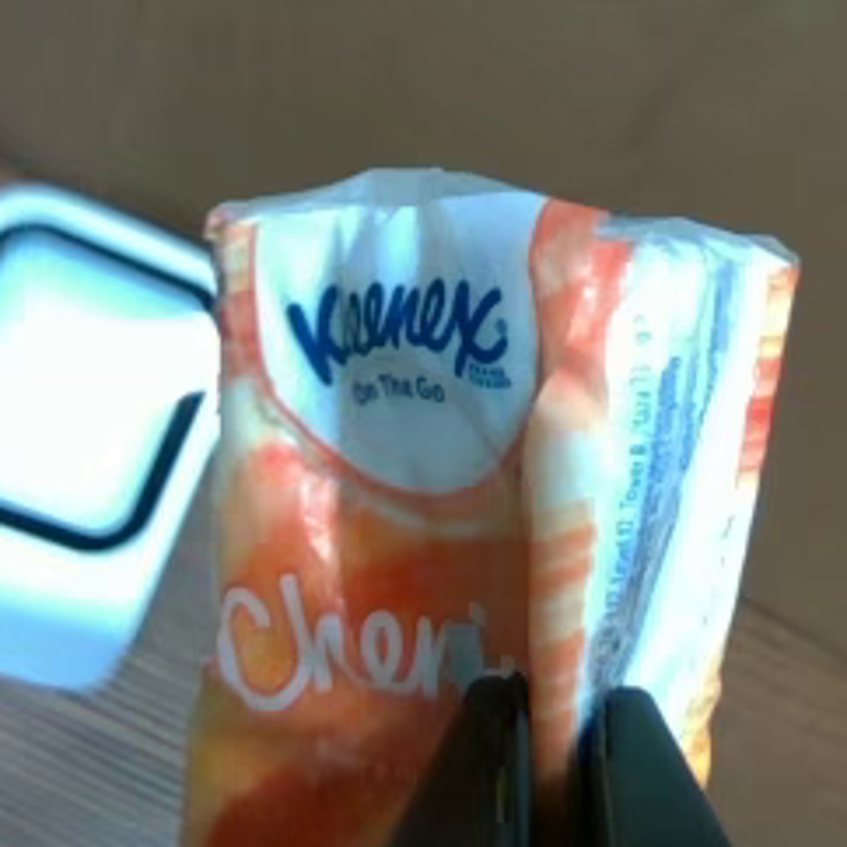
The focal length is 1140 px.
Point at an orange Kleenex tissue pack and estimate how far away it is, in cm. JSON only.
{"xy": [502, 348], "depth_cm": 9.6}
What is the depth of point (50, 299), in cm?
31.7
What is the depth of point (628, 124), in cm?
32.6
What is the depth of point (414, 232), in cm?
10.0
